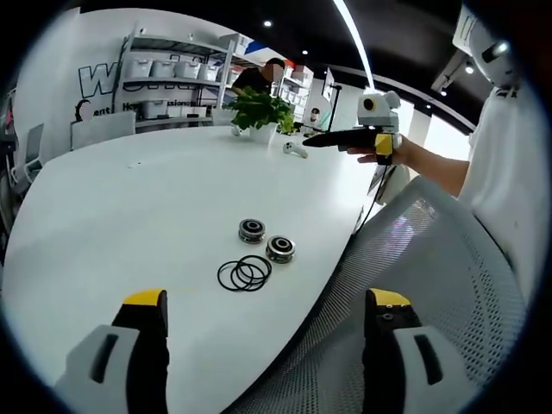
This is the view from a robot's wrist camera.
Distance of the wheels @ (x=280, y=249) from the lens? approximately 25.3 centimeters
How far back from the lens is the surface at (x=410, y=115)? approximately 373.6 centimeters
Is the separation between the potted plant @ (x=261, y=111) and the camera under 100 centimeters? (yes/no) yes
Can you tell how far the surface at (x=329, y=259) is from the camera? approximately 28.1 centimeters
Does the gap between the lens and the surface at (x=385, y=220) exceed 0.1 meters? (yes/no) yes
